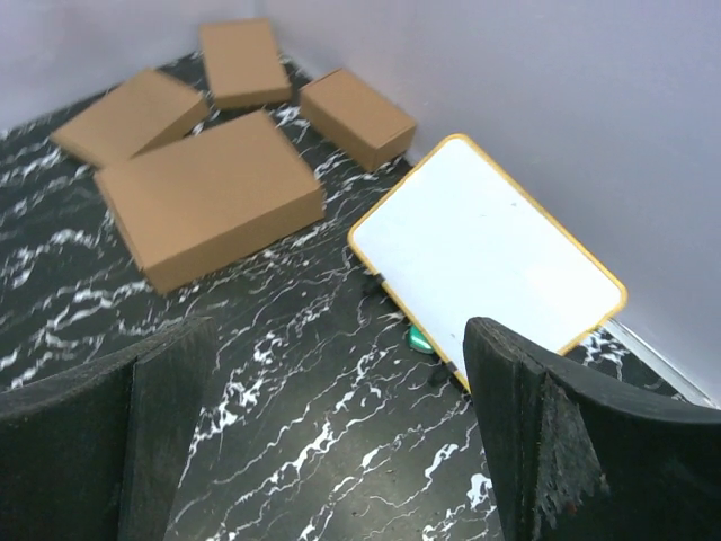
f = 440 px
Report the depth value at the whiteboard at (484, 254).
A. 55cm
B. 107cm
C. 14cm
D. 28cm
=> A
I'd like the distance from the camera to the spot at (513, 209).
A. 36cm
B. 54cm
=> B
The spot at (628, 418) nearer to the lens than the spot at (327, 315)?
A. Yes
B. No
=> A
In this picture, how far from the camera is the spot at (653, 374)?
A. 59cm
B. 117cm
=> A
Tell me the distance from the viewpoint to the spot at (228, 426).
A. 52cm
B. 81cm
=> A
